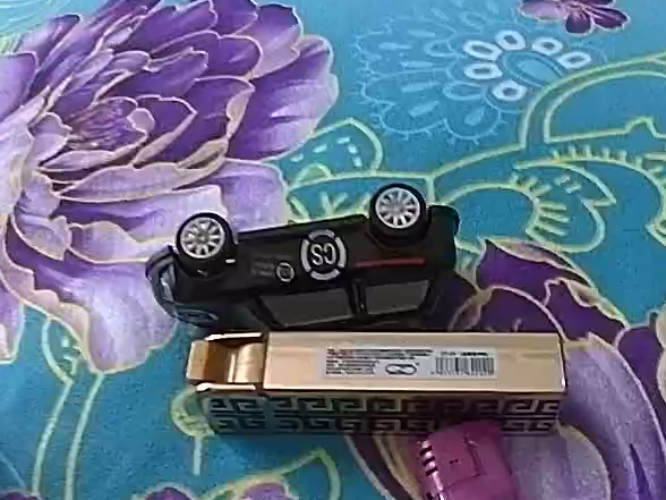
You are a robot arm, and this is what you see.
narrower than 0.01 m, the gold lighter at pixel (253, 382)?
no

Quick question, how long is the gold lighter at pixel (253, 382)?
0.080 m

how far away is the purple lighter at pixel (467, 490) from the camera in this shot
0.138 m

